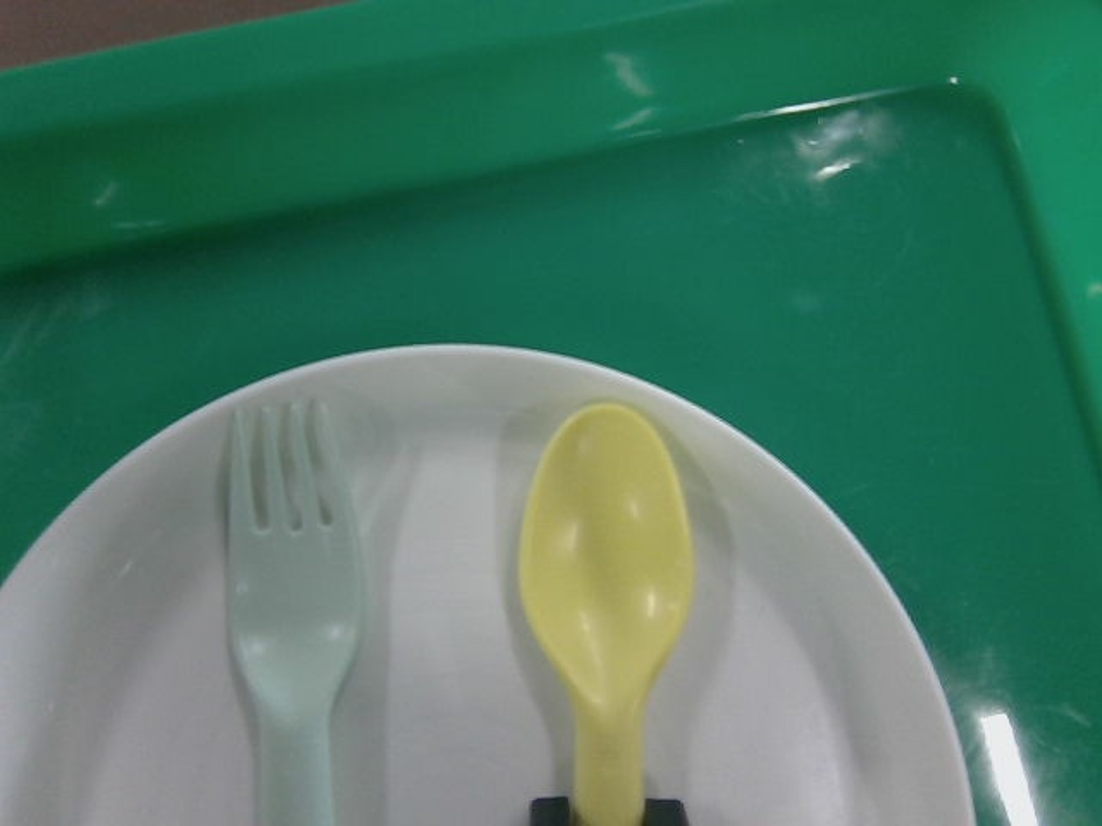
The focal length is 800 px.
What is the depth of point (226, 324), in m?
0.172
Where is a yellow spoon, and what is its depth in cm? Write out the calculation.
Position in the image: (606, 567)
Edge pixels: (526, 614), (689, 614)
Size in pixels = 689 - 526 = 163 px
Physical size ≈ 3.1 cm
Depth = focal length · physical size / size in pixels = 800 · 3.1 / 163 = 15.2 cm
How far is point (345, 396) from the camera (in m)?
0.156
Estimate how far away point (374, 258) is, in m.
0.175
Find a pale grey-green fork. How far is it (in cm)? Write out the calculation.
Position in the image: (293, 585)
Edge pixels: (228, 611), (362, 611)
Size in pixels = 362 - 228 = 134 px
Physical size ≈ 2.5 cm
Depth = focal length · physical size / size in pixels = 800 · 2.5 / 134 = 14.9 cm
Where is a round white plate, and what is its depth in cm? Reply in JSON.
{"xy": [448, 739], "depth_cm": 15.7}
